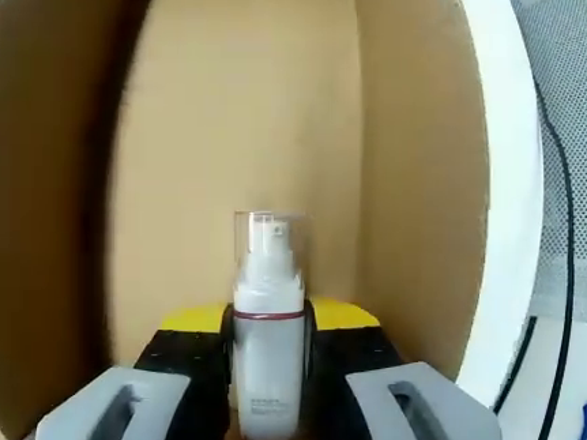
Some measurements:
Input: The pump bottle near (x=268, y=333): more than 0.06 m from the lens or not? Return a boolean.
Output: True
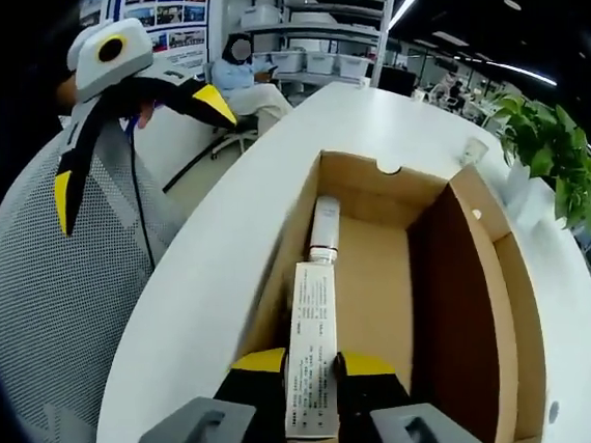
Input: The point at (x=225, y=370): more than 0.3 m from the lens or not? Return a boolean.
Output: False
